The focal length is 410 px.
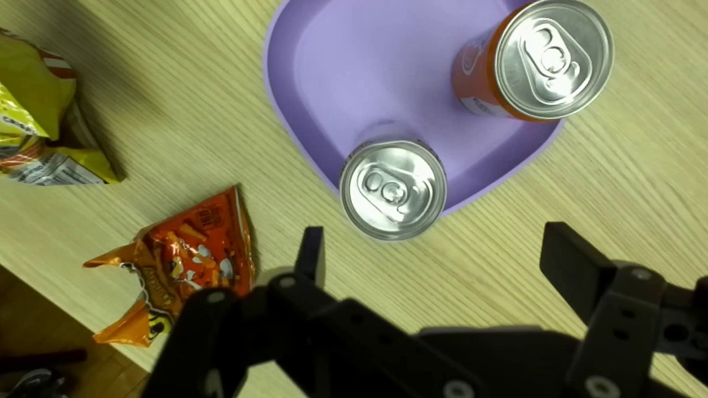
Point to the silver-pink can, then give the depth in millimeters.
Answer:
[393,190], 190 millimeters

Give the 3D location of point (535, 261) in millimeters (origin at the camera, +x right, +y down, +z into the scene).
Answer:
(142, 50, 323)

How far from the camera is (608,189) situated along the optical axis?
0.305 metres

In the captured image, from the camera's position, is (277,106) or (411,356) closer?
(411,356)

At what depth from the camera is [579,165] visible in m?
0.303

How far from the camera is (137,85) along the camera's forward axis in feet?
1.018

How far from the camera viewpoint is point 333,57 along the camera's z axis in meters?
0.294

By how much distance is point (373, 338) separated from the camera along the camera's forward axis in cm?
8.7

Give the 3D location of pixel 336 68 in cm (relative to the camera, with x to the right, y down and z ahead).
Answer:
(-1.5, -9.6, 29.6)

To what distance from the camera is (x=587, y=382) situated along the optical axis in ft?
0.237

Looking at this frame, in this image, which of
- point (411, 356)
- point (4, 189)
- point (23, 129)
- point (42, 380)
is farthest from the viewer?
point (42, 380)

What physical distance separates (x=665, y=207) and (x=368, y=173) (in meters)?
0.254

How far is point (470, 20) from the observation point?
28.2cm

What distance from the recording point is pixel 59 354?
119.7 centimetres

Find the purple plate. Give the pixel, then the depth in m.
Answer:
(354, 72), 0.296 m

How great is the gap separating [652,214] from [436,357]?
1.019 ft

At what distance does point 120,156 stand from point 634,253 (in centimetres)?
41.2

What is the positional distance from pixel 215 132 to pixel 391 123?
136 mm

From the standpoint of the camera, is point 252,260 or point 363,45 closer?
point 363,45
